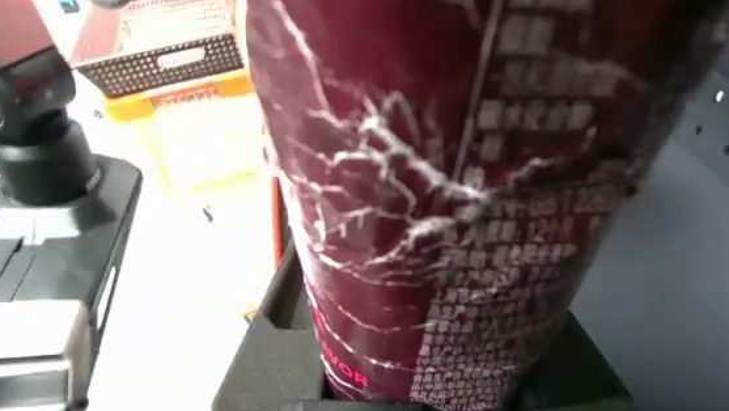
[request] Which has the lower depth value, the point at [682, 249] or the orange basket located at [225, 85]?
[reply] The point at [682, 249], it seems.
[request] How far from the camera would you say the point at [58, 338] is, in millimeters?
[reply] 335 mm.
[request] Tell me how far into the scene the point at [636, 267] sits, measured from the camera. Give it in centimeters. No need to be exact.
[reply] Roughly 25 cm from the viewpoint.
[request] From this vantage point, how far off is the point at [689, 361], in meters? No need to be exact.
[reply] I'd say 0.21 m.
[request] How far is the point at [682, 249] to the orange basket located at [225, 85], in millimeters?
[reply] Looks like 681 mm.
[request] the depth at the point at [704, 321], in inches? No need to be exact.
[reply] It's roughly 9 in from the lens.
